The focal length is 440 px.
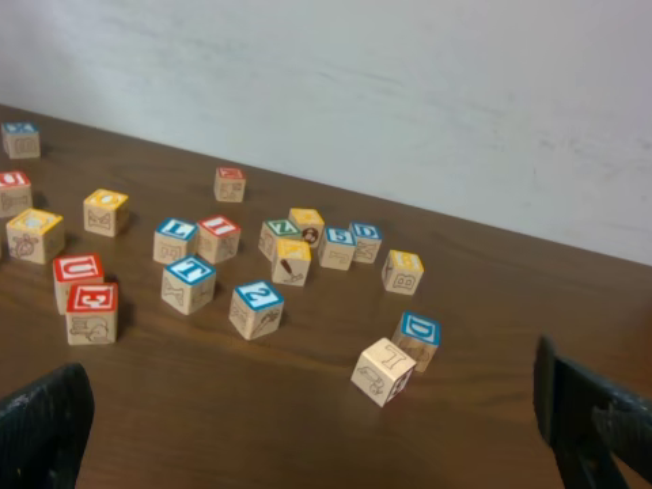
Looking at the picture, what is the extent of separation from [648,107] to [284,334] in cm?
55.0

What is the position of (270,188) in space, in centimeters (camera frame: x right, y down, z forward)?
(-7.2, -7.4, 57.4)

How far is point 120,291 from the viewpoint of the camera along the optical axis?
34.5cm

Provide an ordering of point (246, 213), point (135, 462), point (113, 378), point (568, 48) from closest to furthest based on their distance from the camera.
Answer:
1. point (135, 462)
2. point (113, 378)
3. point (246, 213)
4. point (568, 48)

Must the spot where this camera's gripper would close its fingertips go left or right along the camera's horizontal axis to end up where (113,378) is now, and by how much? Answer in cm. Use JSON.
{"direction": "left", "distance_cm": 13.3}

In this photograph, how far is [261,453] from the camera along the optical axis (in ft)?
0.864

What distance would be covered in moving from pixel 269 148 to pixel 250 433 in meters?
0.418

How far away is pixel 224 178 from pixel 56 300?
0.230 metres

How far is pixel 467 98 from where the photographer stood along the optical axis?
56.6 centimetres

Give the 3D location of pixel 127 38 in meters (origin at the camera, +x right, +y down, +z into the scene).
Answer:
(-0.250, -0.259, 0.540)

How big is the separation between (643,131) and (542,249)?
0.194 metres

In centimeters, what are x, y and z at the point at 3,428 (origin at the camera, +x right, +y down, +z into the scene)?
(-4.9, 2.8, 6.4)

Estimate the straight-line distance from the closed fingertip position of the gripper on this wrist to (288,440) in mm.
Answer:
201

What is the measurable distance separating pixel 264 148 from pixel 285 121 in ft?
0.161

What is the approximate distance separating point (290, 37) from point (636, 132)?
464mm

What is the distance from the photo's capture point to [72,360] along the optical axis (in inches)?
11.05

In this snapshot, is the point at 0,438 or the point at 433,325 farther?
the point at 433,325

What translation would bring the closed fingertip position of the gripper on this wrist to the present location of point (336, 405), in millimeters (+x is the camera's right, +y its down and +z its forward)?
(11, 77, 212)

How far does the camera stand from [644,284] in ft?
2.024

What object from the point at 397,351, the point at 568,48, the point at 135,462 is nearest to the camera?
the point at 135,462

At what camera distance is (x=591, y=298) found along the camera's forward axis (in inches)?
21.34

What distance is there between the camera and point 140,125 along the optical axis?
1.950 ft

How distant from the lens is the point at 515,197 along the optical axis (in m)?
0.631

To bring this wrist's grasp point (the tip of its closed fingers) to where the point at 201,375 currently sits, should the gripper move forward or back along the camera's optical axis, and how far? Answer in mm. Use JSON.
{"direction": "forward", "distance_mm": 203}

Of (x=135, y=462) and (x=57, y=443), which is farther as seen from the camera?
(x=135, y=462)

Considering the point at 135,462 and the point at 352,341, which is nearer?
the point at 135,462

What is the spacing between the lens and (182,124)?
592mm
